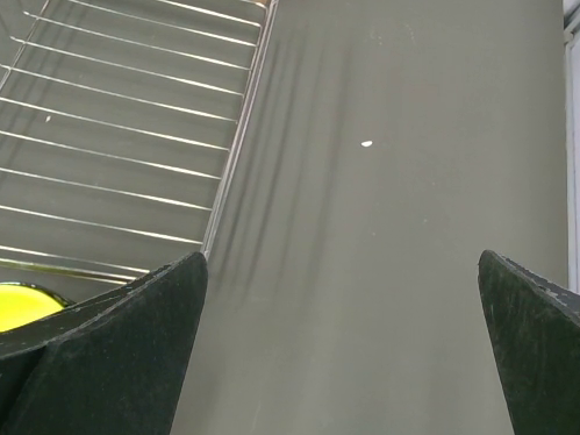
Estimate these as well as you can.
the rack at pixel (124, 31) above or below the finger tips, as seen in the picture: Above.
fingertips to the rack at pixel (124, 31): 419 mm.
